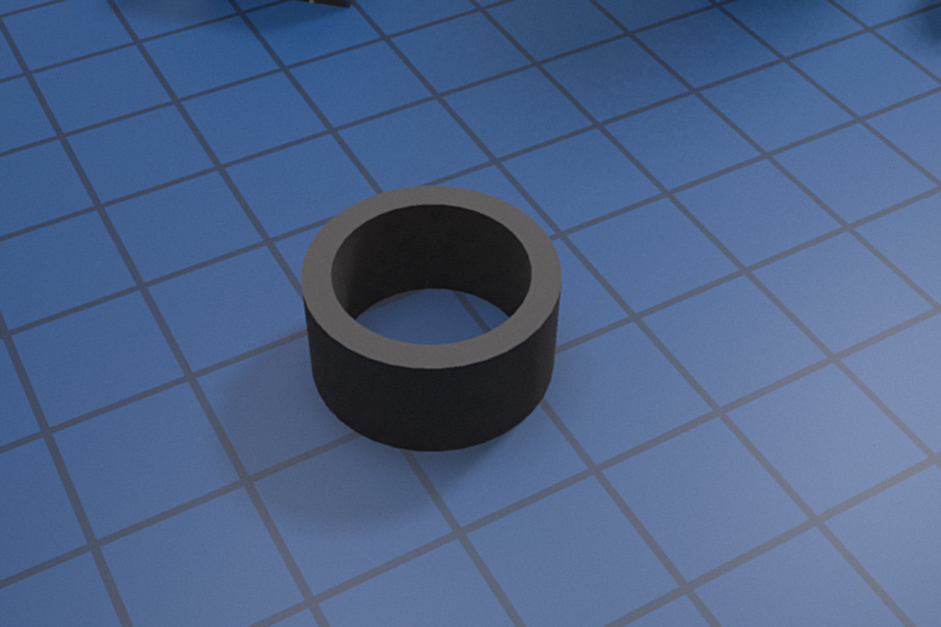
- i need the depth for pixel x=524, y=141
Measure in centimetres. Number only.
= 60.6
- If you measured straight from pixel x=177, y=135 to pixel x=512, y=317 with a ruler, what would you get? Measure in centimetres. Number only.
= 23.2
- What is the depth value of pixel x=465, y=237? Measure in centimetres. Number only.
= 51.2
- Which of these two is further from the camera: pixel x=14, y=15, pixel x=511, y=400?
= pixel x=14, y=15
- Can you tell how far pixel x=512, y=317 is from the camera? Measure in centimetres. Number only.
= 45.9
- Need depth of pixel x=177, y=135 from the camera. Measure in centimetres. Number only.
= 60.6
- i need the depth for pixel x=364, y=138
Measure in centimetres. Number only.
= 60.6
